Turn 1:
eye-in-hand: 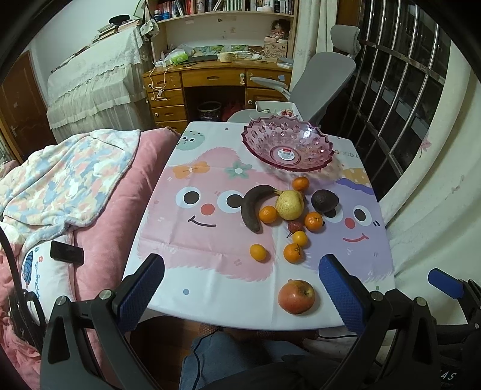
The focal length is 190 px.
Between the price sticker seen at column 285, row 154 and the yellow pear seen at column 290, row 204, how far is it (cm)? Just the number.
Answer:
23.9
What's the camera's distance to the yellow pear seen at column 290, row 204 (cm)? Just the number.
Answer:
37.4
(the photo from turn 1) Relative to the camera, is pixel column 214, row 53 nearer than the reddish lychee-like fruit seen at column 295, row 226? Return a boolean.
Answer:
false
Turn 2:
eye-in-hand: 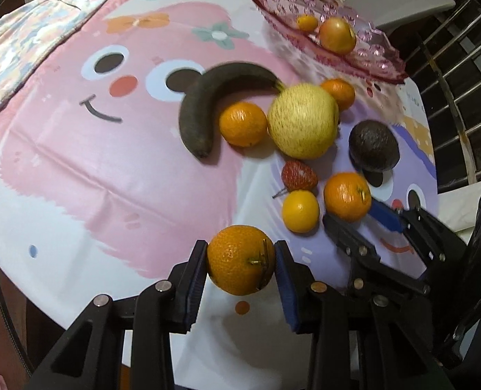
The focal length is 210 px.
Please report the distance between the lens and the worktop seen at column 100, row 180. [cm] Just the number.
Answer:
16.0
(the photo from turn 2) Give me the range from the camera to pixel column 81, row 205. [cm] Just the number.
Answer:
15.1
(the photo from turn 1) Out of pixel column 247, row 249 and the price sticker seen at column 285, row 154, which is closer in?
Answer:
pixel column 247, row 249
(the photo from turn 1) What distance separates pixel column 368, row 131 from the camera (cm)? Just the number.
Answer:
64.0
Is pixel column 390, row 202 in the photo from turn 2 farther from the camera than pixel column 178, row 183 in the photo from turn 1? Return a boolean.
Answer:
false
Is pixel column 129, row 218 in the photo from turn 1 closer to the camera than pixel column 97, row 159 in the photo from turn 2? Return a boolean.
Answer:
false
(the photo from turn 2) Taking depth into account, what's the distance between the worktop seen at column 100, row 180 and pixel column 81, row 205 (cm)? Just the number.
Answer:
3.0
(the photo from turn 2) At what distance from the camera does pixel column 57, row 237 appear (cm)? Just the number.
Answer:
13.8
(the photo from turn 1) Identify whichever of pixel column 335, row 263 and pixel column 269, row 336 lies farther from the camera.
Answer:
pixel column 269, row 336
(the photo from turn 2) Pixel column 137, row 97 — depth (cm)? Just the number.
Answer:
18.5
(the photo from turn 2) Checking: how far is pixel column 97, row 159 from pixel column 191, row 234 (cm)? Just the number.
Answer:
11.4
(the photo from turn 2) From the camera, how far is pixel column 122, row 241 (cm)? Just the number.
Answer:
15.3
